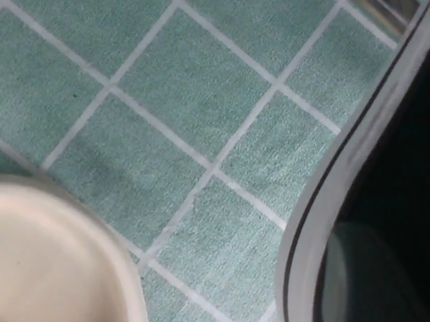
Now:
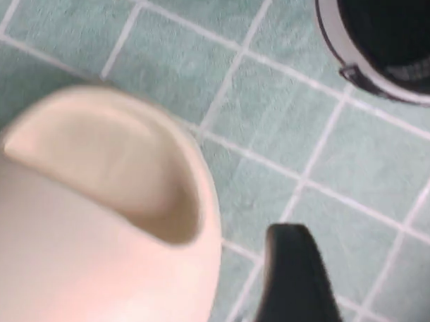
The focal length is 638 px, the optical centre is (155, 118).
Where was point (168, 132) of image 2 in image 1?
[108, 259]
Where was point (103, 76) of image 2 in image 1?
[46, 166]
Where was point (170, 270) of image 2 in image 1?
out of view
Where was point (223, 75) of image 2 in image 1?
[186, 194]
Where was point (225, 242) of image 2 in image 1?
out of view
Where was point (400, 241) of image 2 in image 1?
out of view
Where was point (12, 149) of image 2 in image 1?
out of view
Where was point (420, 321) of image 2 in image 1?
out of view
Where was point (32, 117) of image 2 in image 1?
out of view
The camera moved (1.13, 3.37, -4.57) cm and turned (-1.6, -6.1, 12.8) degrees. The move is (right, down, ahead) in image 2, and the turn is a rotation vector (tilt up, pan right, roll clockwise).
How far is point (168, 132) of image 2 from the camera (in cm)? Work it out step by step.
In image 1: (108, 259)
Lens distortion: small
With the camera's turn undone = (108, 259) rotated by (1.6, 6.1, -12.8) degrees = (206, 240)
Disparity in y = 240 - 132 = 108 px
Pixels from centre = 240 - 118 = 122 px
Depth = (focal length * move down - pixels from centre * move ahead) / disparity = (638 * 3.37 - 122 * (-4.57)) / 108 = (2150.06 - (-557.54)) / 108 = 2707.6 / 108 = 25.1 cm
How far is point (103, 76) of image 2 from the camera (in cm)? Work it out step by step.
In image 1: (46, 166)
Lens distortion: small
With the camera's turn undone = (46, 166) rotated by (1.6, 6.1, -12.8) degrees = (126, 163)
Disparity in y = 163 - 76 = 87 px
Pixels from centre = 163 - 118 = 45 px
Depth = (focal length * move down - pixels from centre * move ahead) / disparity = (638 * 3.37 - 45 * (-4.57)) / 87 = (2150.06 - (-205.65)) / 87 = 2355.71 / 87 = 27.1 cm
